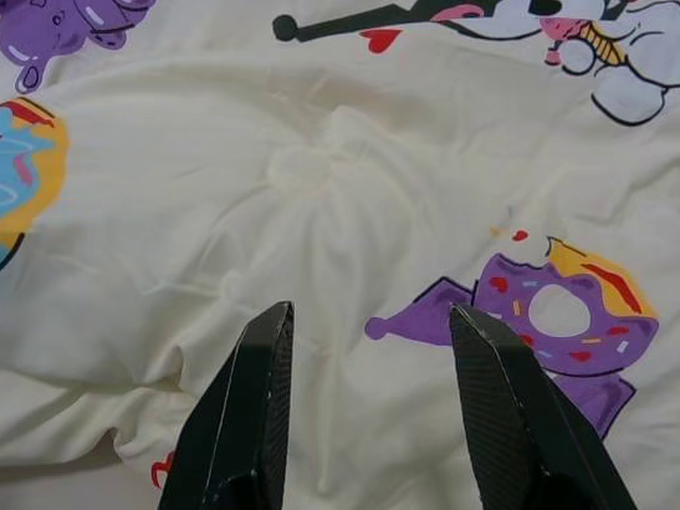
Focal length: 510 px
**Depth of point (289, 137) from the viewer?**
Approximately 29.0 cm.

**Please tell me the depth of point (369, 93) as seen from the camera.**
The depth is 30.1 cm.

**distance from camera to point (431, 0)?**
Close to 36.4 cm.

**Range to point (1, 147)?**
Close to 26.9 cm.

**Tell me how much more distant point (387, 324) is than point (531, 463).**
About 18.0 cm.

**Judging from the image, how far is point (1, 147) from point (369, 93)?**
Approximately 20.7 cm.

